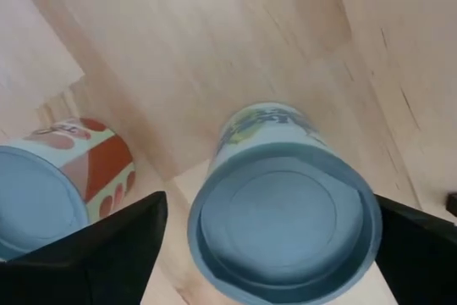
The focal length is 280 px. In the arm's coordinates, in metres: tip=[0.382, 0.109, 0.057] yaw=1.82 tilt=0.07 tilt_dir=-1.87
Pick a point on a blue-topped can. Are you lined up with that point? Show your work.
Blue-topped can: at (283, 223)
Where the gripper would land: (267, 201)
Error right in the picture ≈ 0.005 m
Error up in the picture ≈ -0.001 m
Picture right, in the arm's axes = (cos(yaw), sin(yaw)) = (cos(1.82), sin(1.82)) = (-0.247, 0.969)
Picture up, in the arm's axes = (-sin(yaw), cos(yaw)) = (-0.969, -0.247)
Move = error right × picture right + error up × picture up = 0.005 × (-0.247, 0.969) + (-0.001) × (-0.969, -0.247) = (0.000, 0.005) m
Target = tip + move = (0.382, 0.109) + (0.000, 0.005) = (0.382, 0.114) m
Distance to move = √(0.000² + 0.005²) = 0.005 m
Lined up (within 0.02 m)? 0.005 < 0.02, so yes
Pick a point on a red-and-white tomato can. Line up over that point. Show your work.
Red-and-white tomato can: at (42, 190)
Where the gripper would land: (267, 201)
Error right in the picture ≈ -0.101 m
Error up in the picture ≈ -0.002 m
Picture right, in the arm's axes = (cos(yaw), sin(yaw)) = (cos(1.82), sin(1.82)) = (-0.247, 0.969)
Picture up, in the arm's axes = (-sin(yaw), cos(yaw)) = (-0.969, -0.247)
Move = error right × picture right + error up × picture up = -0.101 × (-0.247, 0.969) + (-0.002) × (-0.969, -0.247) = (0.027, -0.097) m
Target = tip + move = (0.382, 0.109) + (0.027, -0.097) = (0.409, 0.012) m
Distance to move = √(0.027² + (-0.097)²) = 0.101 m
Lined up to begin with (within 0.02 m)? 0.101 ≥ 0.02, so no
